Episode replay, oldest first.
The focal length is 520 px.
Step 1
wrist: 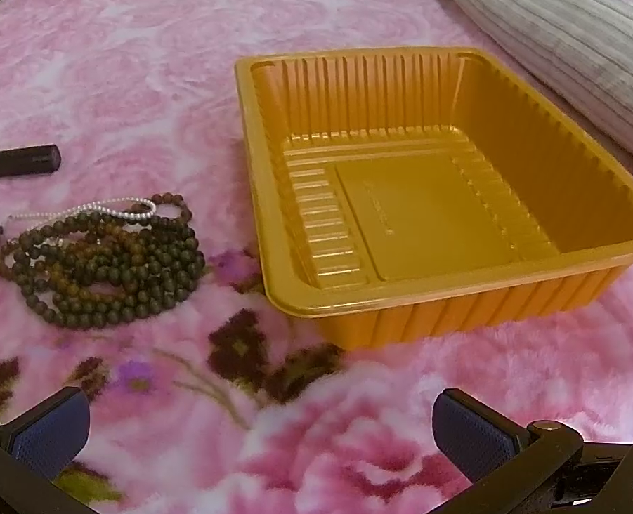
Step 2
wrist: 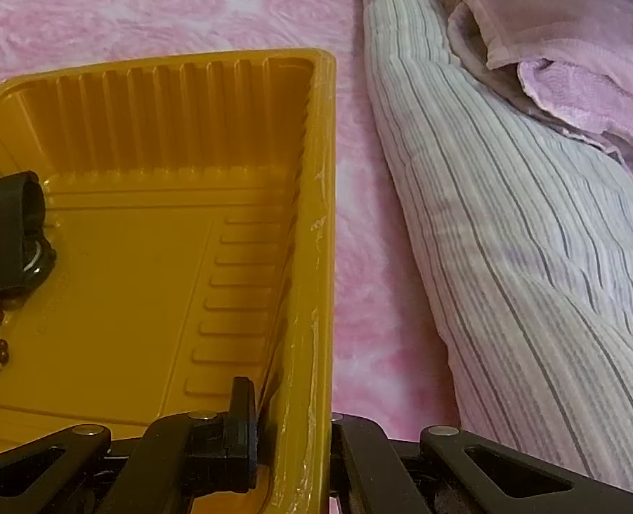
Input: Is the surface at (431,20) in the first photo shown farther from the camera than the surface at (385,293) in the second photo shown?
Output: Yes.
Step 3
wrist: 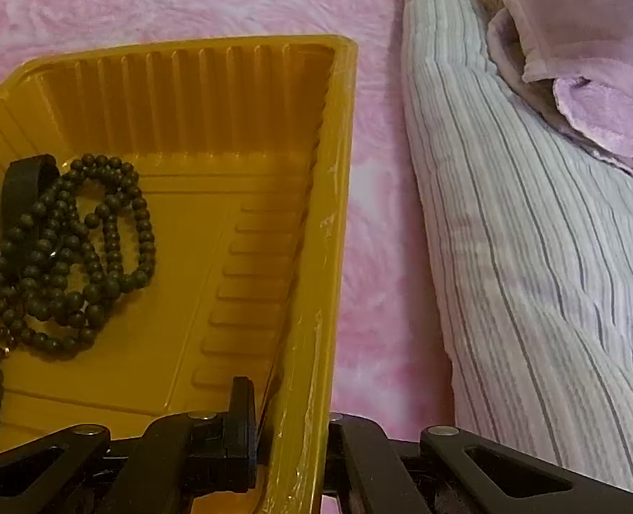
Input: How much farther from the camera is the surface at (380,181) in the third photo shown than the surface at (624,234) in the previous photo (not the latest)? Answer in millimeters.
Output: 131 mm.
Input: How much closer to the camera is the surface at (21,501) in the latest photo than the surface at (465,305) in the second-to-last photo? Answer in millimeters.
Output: 205 mm.
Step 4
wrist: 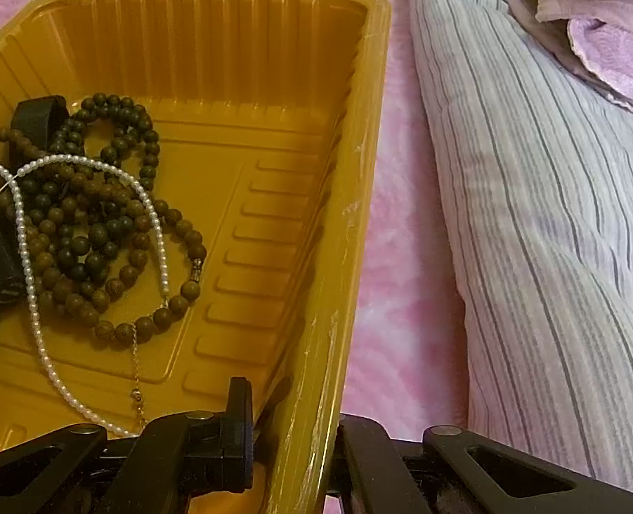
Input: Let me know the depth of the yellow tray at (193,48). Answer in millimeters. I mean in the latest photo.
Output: 243 mm.
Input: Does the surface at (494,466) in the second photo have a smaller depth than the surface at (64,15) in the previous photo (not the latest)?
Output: Yes.
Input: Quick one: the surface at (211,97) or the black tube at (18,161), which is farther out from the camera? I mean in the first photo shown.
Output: The surface at (211,97).
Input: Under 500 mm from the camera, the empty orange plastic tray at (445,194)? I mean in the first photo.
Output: Yes.
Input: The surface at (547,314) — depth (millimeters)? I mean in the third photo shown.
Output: 240 mm.
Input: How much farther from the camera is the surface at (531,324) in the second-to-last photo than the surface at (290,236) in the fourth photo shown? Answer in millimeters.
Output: 32 mm.
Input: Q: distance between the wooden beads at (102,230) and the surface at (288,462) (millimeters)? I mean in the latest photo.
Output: 153 mm.
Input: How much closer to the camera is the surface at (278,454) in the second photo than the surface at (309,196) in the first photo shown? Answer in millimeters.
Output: 248 mm.
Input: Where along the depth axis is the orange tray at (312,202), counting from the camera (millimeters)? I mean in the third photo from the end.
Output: 163 mm.
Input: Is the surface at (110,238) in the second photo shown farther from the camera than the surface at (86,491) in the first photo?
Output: Yes.
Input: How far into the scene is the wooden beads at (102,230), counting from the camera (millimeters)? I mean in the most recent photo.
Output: 209 mm.
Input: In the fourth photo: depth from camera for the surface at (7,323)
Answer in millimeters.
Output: 182 mm.
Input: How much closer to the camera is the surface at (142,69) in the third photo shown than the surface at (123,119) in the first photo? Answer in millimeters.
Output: 184 mm.
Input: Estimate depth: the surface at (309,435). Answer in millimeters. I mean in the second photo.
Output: 102 mm.
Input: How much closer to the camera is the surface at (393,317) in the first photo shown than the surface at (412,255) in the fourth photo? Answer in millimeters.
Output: 96 mm.
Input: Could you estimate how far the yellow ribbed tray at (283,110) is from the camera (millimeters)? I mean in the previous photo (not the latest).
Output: 252 mm.
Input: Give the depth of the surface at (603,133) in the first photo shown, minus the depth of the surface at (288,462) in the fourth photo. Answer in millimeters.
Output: 315 mm.
